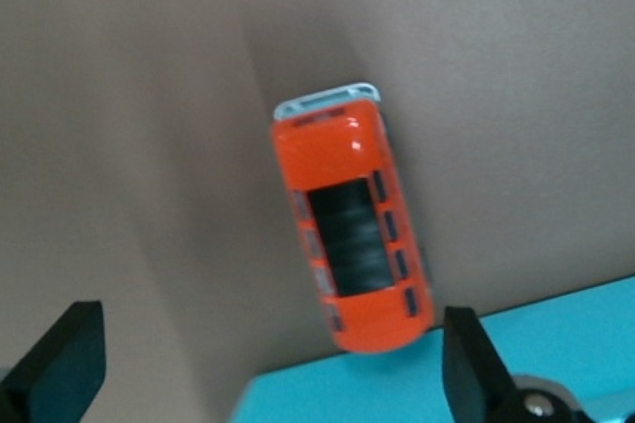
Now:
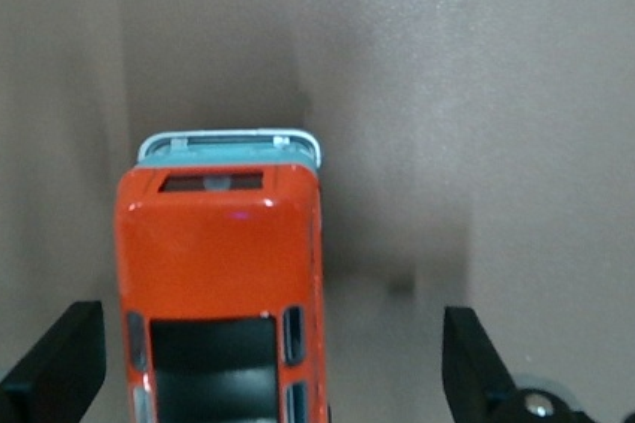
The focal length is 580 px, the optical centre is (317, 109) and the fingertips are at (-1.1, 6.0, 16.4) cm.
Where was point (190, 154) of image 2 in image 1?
[303, 109]
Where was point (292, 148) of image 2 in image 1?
[359, 93]
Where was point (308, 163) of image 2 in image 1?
[370, 98]
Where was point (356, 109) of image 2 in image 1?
[394, 63]
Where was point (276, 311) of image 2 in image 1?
[366, 174]
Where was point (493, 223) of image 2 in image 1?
[507, 110]
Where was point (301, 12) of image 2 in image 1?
[348, 14]
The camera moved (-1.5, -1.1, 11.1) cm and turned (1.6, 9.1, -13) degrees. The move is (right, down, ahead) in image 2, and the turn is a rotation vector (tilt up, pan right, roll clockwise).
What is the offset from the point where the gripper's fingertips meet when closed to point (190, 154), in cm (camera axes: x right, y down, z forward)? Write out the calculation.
Match in image 1: (303, 109)
Lens distortion: too large to triangulate
Depth by eye ≈ 14.7 cm
Right of the camera = (x − centre x) × depth / focal length = (190 − 317) × 14.7 / 580 = -3.2 cm
Down from the camera = (y − centre y) × depth / focal length = (154 − 109) × 14.7 / 580 = 1.1 cm
Offset = (right, down, depth) − fingertips = (-3.2, 1.1, 14.7) − (-1.1, 6.0, 16.4) = (-2.1, -4.9, -1.7) cm
Between the fingers? no
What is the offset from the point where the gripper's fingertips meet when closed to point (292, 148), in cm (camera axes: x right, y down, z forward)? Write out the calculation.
Match in image 1: (359, 93)
Lens distortion: small
With the camera's turn undone = (359, 93) rotated by (-1.6, -9.1, 13) degrees = (268, 109)
Shift in y = 109 − 148 = -39 px
Pixels from centre = 109 − 109 = 0 px
Depth = (focal length × move down − pixels from centre × move ahead) / shift = (580 × (-1.1) − 0 × 11.1) / (-39) = (-638 − 0) / (-39) = -638 / (-39) = 16.4 cm
Right of the camera = (x − centre x) × depth / focal length = (292 − 317) × 16.4 / 580 = -0.7 cm
Down from the camera = (y − centre y) × depth / focal length = (148 − 109) × 16.4 / 580 = 1.1 cm
Offset = (right, down, depth) − fingertips = (-0.7, 1.1, 16.4) − (-1.1, 6.0, 16.4) = (0.4, -4.9, 0.0) cm
Between the fingers? no
